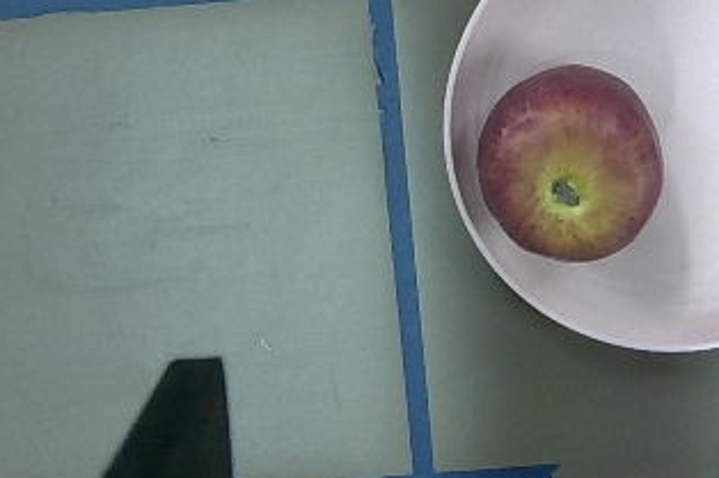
**Question:** What's the actual width across the apple?
**Answer:** From the image, the width of the apple is estimated at 68 millimeters.

